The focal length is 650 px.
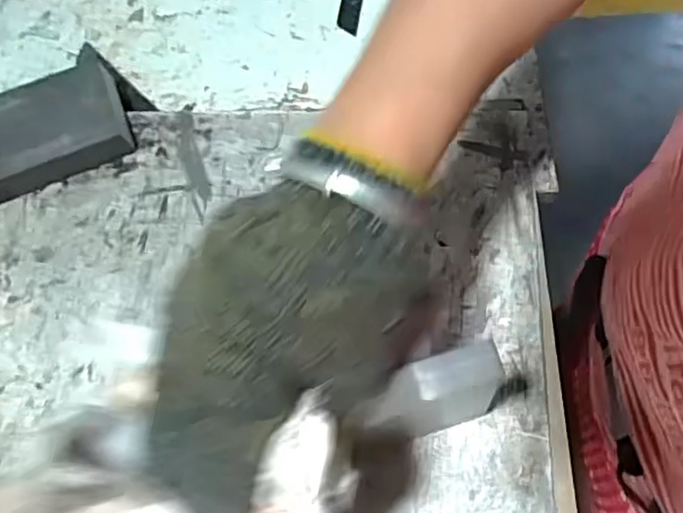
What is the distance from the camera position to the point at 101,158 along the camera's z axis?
18.46 inches

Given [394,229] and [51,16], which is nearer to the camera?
[394,229]

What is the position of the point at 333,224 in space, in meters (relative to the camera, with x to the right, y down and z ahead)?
(-0.002, -0.011, 0.221)

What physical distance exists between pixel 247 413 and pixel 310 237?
59mm

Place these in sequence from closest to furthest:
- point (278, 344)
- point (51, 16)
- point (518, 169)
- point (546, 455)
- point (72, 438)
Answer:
point (278, 344)
point (72, 438)
point (546, 455)
point (518, 169)
point (51, 16)

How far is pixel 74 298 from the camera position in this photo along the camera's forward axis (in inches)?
17.52

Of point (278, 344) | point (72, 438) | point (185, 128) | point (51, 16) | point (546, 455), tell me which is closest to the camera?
point (278, 344)

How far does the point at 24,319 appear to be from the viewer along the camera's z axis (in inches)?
17.52

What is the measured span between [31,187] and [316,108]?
0.657 feet

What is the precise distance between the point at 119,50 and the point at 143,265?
199 mm

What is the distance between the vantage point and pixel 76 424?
269mm

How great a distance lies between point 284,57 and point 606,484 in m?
0.39

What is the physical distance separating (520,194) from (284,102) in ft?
0.64

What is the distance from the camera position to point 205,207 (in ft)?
1.49

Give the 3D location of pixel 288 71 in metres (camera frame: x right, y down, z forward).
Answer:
(-0.040, -0.145, 0.507)

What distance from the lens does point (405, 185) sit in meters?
0.23

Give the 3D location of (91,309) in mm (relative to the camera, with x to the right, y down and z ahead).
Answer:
(-154, 32, 439)

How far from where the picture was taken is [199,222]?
0.45 meters

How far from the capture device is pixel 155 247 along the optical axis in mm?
449

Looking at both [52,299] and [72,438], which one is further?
[52,299]

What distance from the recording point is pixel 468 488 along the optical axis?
36.5 cm

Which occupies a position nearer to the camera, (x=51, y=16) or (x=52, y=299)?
(x=52, y=299)

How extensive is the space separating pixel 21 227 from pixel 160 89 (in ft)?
0.46
